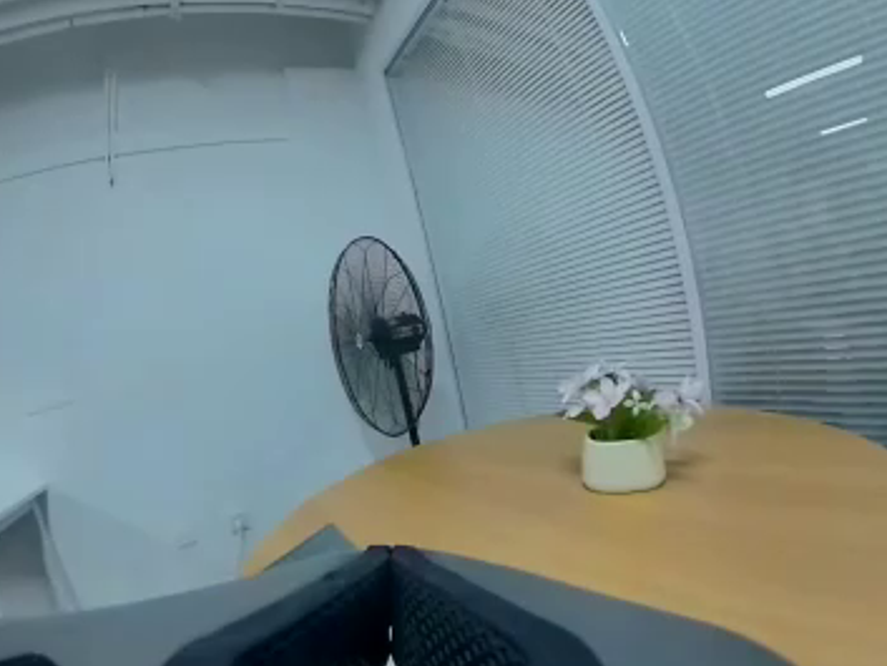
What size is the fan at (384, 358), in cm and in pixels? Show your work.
Physical size ~ 80.6 cm
Endpoints: (367, 236), (395, 435)
Apparent size = sqrt((395 - 367)**2 + (435 - 236)**2) = 201 px
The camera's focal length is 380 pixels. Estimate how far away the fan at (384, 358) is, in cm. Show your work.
Depth = focal length * physical size / apparent size = 380 * 80.6 / 201 = 152.4 cm
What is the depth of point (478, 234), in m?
1.399
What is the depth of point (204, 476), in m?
1.498
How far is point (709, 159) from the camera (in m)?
0.643
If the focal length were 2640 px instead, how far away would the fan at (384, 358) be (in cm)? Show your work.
Depth = focal length * physical size / apparent size = 2640 * 80.6 / 201 = 1058.6 cm
